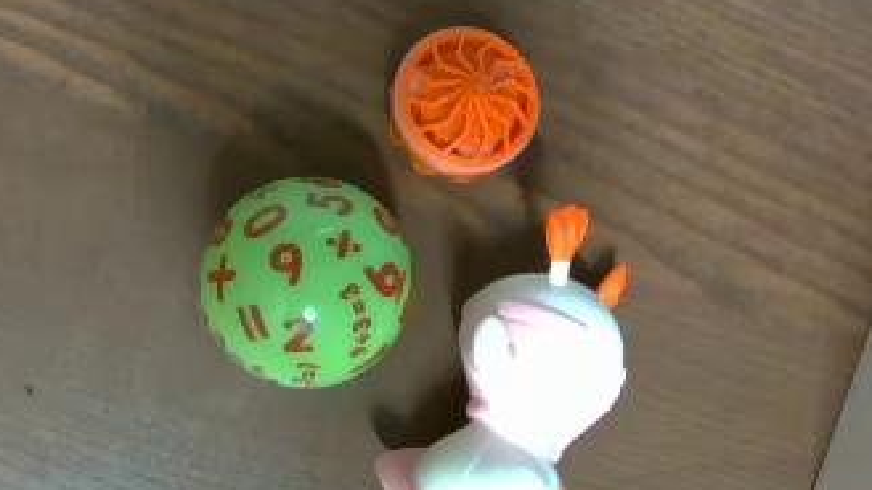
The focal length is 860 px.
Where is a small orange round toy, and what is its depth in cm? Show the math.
Location: (465, 88)
Endpoints: (392, 87), (537, 121)
Apparent size = sqrt((537 - 392)**2 + (121 - 87)**2) = 149 px
Physical size ~ 5.2 cm
Depth = focal length * physical size / apparent size = 860 * 5.2 / 149 = 30.0 cm
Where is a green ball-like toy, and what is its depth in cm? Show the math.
Location: (306, 258)
Endpoints: (306, 178), (306, 388)
Apparent size = 388 - 178 = 210 px
Physical size ~ 6.2 cm
Depth = focal length * physical size / apparent size = 860 * 6.2 / 210 = 25.4 cm
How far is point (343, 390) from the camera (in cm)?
30.5
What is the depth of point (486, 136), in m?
0.297
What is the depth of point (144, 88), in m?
0.309
